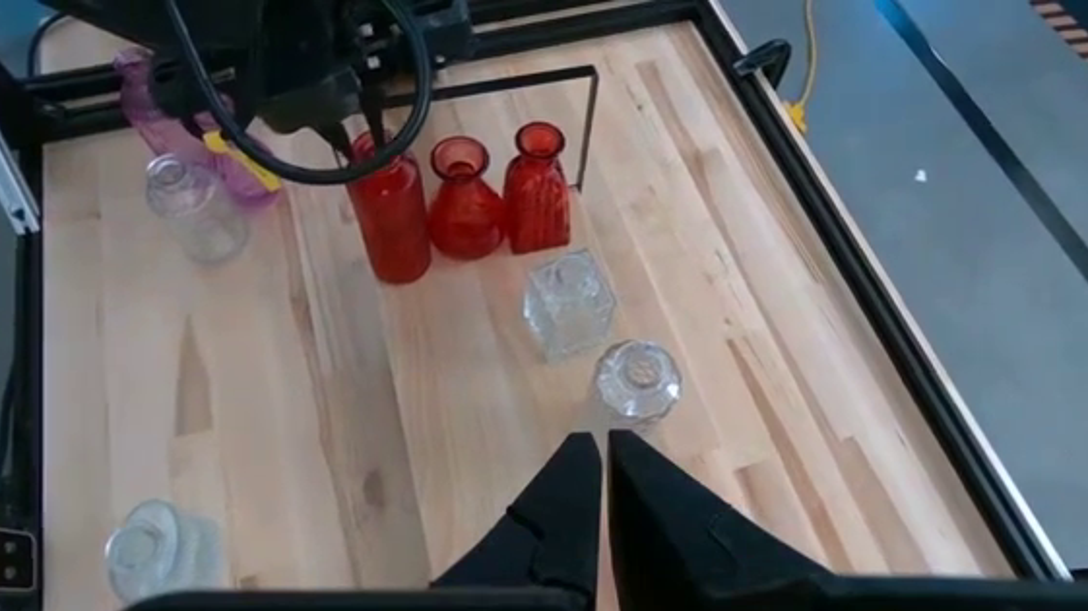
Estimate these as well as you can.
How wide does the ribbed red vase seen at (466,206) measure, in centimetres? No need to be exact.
5 cm.
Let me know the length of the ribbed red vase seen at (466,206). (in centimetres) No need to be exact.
10 cm.
